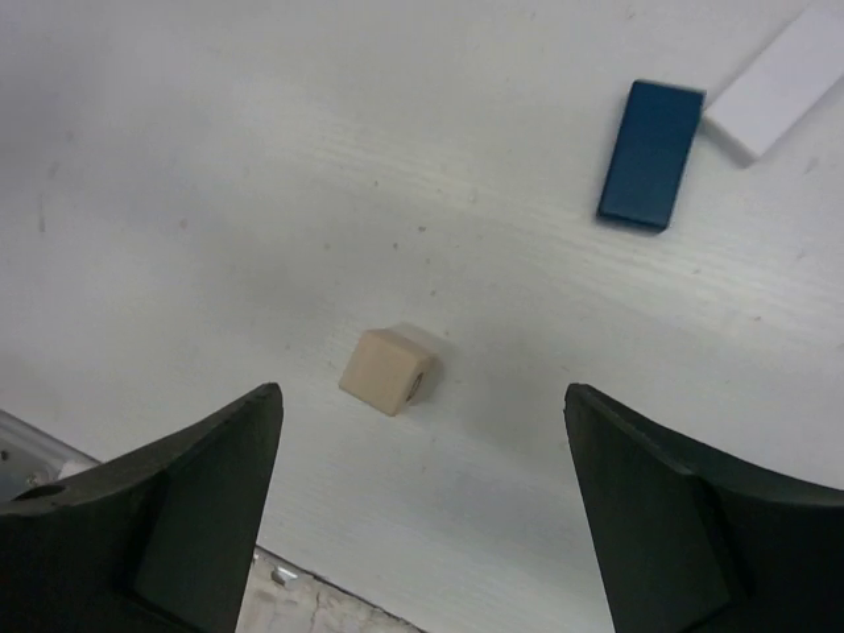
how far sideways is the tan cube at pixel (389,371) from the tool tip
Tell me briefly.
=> Maybe 1.7 cm left.
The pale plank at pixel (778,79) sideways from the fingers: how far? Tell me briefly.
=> From here, 14.2 cm right.
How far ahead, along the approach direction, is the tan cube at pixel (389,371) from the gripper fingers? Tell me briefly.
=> Around 4.7 cm forward.
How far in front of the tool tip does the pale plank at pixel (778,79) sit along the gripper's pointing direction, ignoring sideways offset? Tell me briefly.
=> About 12.9 cm along the axis.
